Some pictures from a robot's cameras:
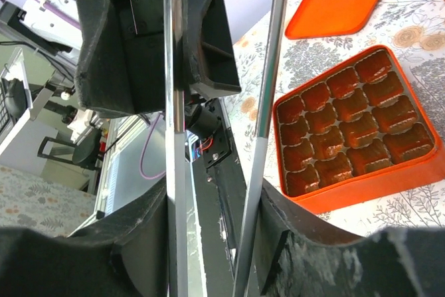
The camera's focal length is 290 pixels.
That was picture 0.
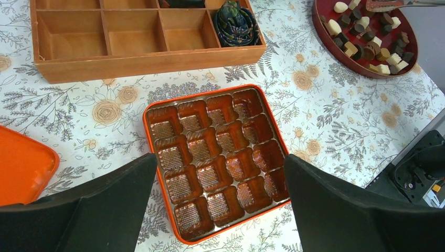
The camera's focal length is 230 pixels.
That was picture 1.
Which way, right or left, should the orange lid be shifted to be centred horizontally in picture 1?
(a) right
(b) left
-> a
